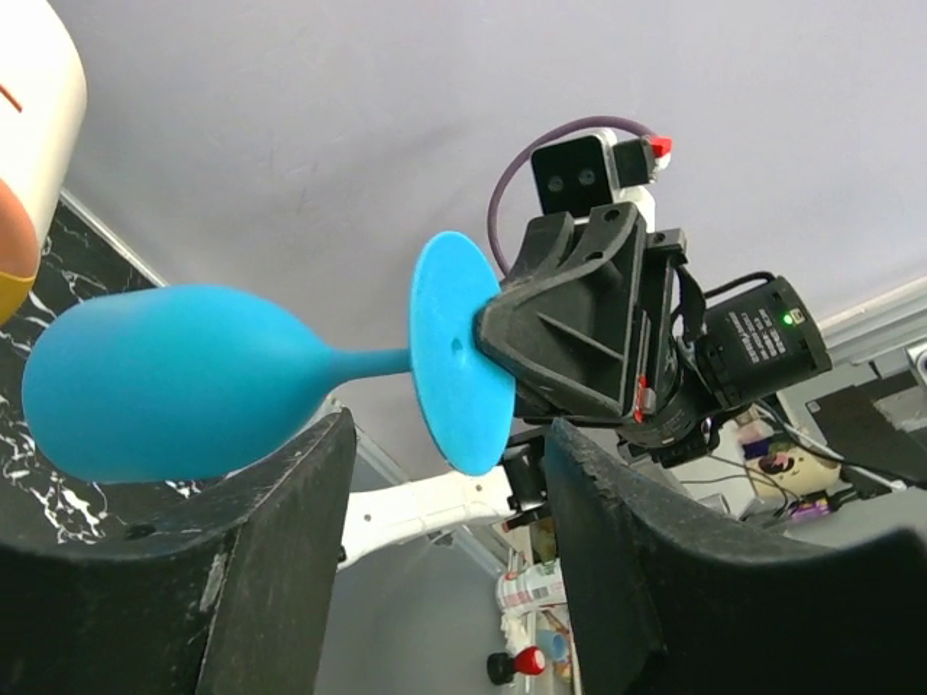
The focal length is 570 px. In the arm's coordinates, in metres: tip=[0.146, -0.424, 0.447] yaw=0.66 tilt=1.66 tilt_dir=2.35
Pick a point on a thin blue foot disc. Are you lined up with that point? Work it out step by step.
Thin blue foot disc: pixel (465, 391)
Where the gripper would land if lowered straight down: (440, 426)
Error right in the image ≈ 0.010 m
Error up in the image ≈ 0.019 m
Image right, in the arm's axes = (cos(yaw), sin(yaw)) = (cos(0.66), sin(0.66)) = (0.790, 0.613)
Image up, in the arm's axes = (-sin(yaw), cos(yaw)) = (-0.613, 0.790)
Move = error right · image right + error up · image up = 0.010 · (0.790, 0.613) + 0.019 · (-0.613, 0.790) = (-0.004, 0.021) m
New position = tip + move = (0.146, -0.424) + (-0.004, 0.021) = (0.142, -0.403) m
Distance to move = √((-0.004)² + 0.021²) = 0.021 m
Lined up (within 0.02 m)? 0.021 ≥ 0.02, so no
